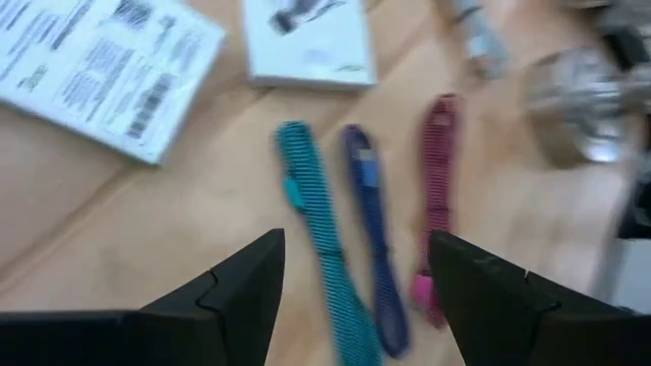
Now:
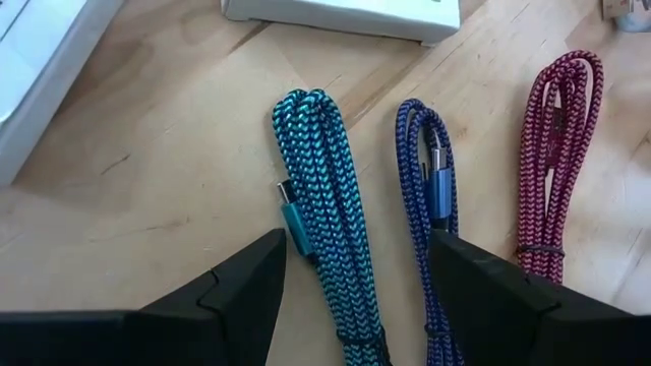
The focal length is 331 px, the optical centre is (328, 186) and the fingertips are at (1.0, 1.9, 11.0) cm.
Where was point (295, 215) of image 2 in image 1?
[292, 185]
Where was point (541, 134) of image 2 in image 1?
[436, 142]
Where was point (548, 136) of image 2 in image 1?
[440, 143]
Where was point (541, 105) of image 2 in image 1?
[435, 125]
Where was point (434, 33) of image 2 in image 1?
[364, 87]
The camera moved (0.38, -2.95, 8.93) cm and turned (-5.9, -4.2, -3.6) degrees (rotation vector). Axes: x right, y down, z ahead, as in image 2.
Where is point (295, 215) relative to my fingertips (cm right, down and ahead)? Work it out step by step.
Same point in image 1: (292, 185)
Lens distortion: small
Corrected for the turn = (292, 185) rotated by (5.9, 4.2, 3.6) degrees = (317, 149)
Shift in y = 149 - 215 = -66 px
Pixels from centre = 149 - 186 = -37 px
Depth = (focal length * move down - pixels from centre * move ahead) / shift = (331 * (-2.95) - (-37) * 8.93) / (-66) = (-976.45 - (-330.41)) / (-66) = -646.04 / (-66) = 9.8 cm
Right of the camera = (x - centre x) * depth / focal length = (295 - 328) * 9.8 / 331 = -1.0 cm
Down from the camera = (y - centre y) * depth / focal length = (215 - 186) * 9.8 / 331 = 0.9 cm
From the fingertips = (right, down, depth) - fingertips = (-1.0, 0.9, 9.8) - (1.0, 1.9, 11.0) = (-2.0, -1.0, -1.2) cm
Would the fingertips close on that exact spot? maybe
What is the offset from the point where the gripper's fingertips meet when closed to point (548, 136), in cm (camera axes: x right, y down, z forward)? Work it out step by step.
Same point in image 1: (440, 143)
Lens distortion: small
Corrected for the turn = (440, 143) rotated by (5.9, 4.2, 3.6) degrees = (474, 114)
Shift in x = 474 - 548 = -74 px
Pixels from centre = 474 - 328 = 146 px
Depth = (focal length * move right - pixels from centre * move ahead) / shift = (331 * 0.38 - 146 * 8.93) / (-74) = (125.78 - 1303.78) / (-74) = -1178 / (-74) = 15.9 cm
Right of the camera ≈ 10.8 cm
Down from the camera ≈ -2.4 cm
From the fingertips = (right, down, depth) - fingertips = (10.8, -2.4, 15.9) - (1.0, 1.9, 11.0) = (9.8, -4.3, 4.9) cm
Would the fingertips close on that exact spot? no
